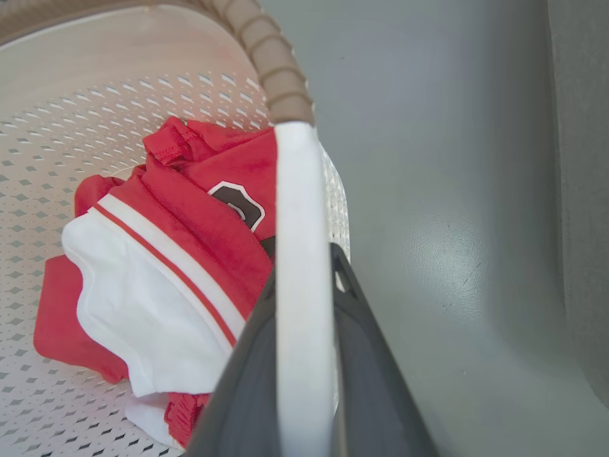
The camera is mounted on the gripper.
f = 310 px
[request] Measure how far point (x=313, y=37) and point (x=406, y=57) are from each other. Give it in mm. A rough figure will do. Say it as you would aloud.
[reply] Eighty-five millimetres.
[request] How far into the scene is point (x=406, y=57), counting from the camera? Give it in mm. A rough figure will do. Say it as you would aloud.
[reply] Two hundred seventy millimetres.
[request] Please tell me the depth of point (x=89, y=325) as seen from the camera. Give it in mm. A rough figure will do. Say it as you would aloud.
[reply] One hundred seventy-two millimetres.
[request] What's the distance from my viewpoint to point (x=117, y=235)? Give it in mm. A rough figure will do. Say it as you would aloud.
[reply] One hundred sixty-five millimetres.
[request] How far does the camera sit from point (x=203, y=337)? Give it in mm. A rough figure will do. Say it as you would aloud.
[reply] One hundred forty-nine millimetres.
[request] Which has the lower depth value, point (x=14, y=227) or point (x=313, y=37)?
[reply] Point (x=14, y=227).
